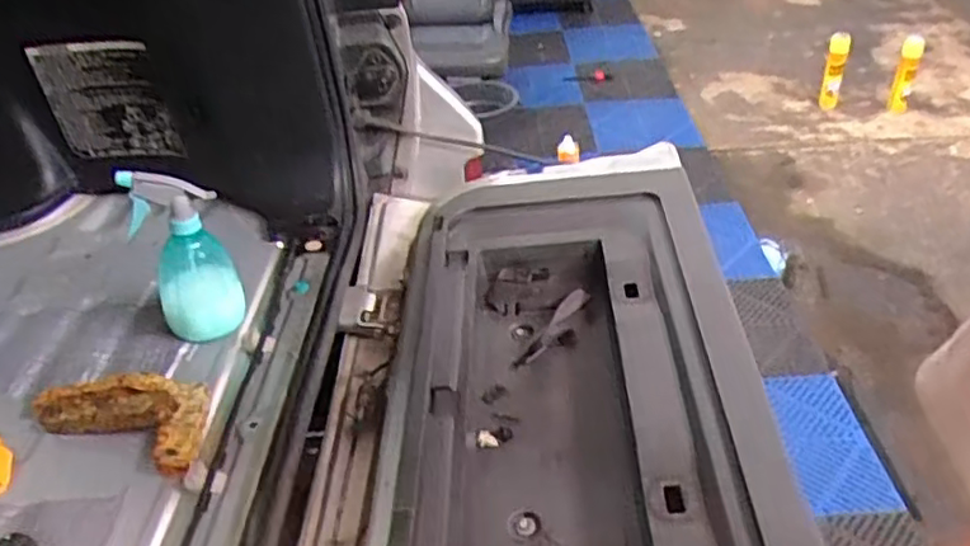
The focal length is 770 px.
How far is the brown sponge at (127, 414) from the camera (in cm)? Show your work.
Endpoints: (32, 402), (202, 441)
Actual span ≈ 17.2 cm
Span in pixels = √((202 - 32)² + (441 - 402)²) = 174 px
Depth = focal length × actual span / span in pixels = 770 × 17.2 / 174 = 76.1 cm
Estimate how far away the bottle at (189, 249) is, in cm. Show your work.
Endpoints: (158, 174), (210, 342)
Actual span ≈ 18.7 cm
Span in pixels = √((210 - 158)² + (342 - 174)²) = 176 px
Depth = focal length × actual span / span in pixels = 770 × 18.7 / 176 = 81.8 cm
